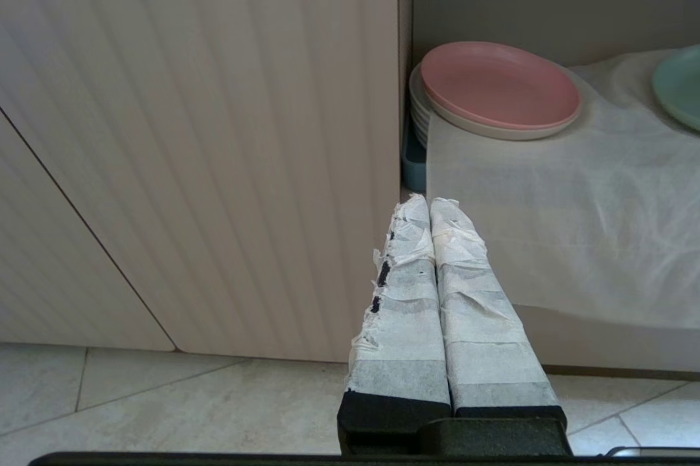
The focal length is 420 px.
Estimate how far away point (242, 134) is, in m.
0.412
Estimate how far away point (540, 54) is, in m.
0.694
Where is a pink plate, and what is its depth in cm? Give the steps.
Pixel: (500, 86)
Edges: (421, 70), (579, 101)
Apparent size = sqrt((579 - 421)**2 + (101 - 70)**2) = 161 px
Real size ~ 19.3 cm
Distance from the camera = focal length * real size / apparent size = 420 * 19.3 / 161 = 50.3 cm
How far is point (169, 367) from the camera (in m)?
0.743
